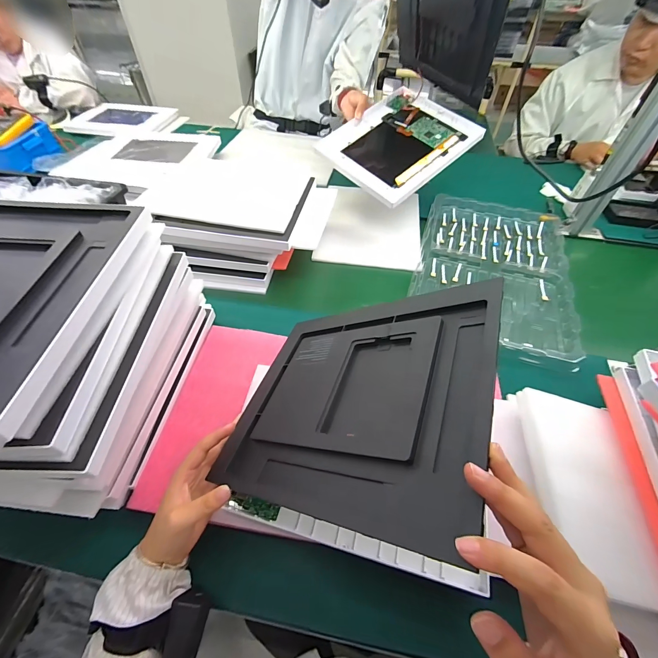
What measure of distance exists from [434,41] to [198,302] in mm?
736

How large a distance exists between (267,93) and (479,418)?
1.208 meters

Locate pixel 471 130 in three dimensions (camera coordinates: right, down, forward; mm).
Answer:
(328, -456, 747)

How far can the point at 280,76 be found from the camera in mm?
1008

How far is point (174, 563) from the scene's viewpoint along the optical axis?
1.137ft

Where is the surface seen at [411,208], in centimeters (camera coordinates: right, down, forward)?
(21.1, -30.9, 83.4)

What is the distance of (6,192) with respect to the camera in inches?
24.83

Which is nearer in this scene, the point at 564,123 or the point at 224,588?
the point at 224,588

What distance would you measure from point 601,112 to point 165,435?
4.992 ft

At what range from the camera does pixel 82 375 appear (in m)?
0.307

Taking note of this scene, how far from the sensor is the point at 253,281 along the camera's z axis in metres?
0.650

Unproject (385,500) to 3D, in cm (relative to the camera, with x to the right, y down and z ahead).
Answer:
(4.2, 12.8, 24.2)

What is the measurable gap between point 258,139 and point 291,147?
0.400ft

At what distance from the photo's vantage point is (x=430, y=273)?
2.291 ft

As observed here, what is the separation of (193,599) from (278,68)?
1.255 metres

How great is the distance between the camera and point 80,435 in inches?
11.68

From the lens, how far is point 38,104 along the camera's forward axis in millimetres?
1099

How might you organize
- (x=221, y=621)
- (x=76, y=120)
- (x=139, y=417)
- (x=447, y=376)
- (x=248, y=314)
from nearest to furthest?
(x=447, y=376)
(x=139, y=417)
(x=221, y=621)
(x=248, y=314)
(x=76, y=120)

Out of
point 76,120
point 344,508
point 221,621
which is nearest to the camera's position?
point 344,508

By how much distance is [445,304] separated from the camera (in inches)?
13.36

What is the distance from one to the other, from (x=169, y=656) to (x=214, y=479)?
158mm

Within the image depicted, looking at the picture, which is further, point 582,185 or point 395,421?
point 582,185
